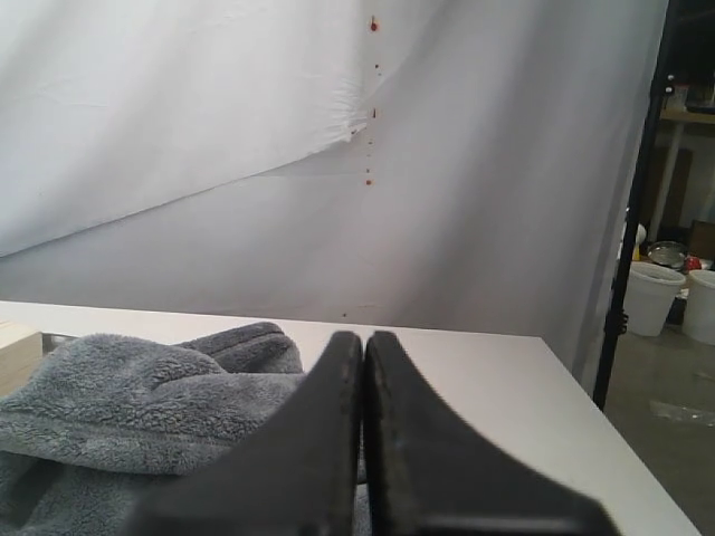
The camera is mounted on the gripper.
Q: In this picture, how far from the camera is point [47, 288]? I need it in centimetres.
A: 96.4
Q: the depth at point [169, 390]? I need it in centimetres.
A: 33.0
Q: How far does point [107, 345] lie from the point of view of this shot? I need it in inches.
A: 13.7
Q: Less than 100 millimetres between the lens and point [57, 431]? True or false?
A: false
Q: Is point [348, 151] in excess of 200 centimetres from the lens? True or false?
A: false
